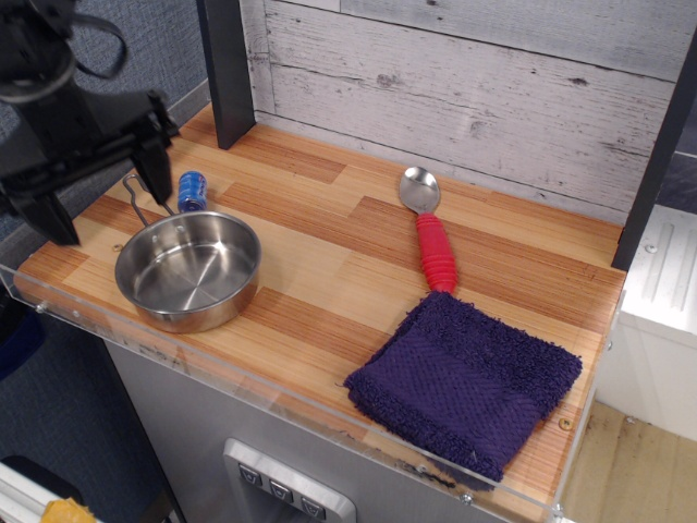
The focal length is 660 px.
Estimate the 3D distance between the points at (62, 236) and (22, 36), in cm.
12.4
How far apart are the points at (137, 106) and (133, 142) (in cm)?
2.1
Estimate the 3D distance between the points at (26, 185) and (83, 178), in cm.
2.8
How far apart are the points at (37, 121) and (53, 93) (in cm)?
2.3
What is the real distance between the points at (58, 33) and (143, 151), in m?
0.079
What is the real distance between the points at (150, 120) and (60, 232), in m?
0.078
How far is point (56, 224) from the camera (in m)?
0.348
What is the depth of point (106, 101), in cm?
33.7
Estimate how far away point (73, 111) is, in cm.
30.6
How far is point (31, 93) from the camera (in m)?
0.279
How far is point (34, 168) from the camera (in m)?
0.319
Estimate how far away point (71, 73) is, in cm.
28.9
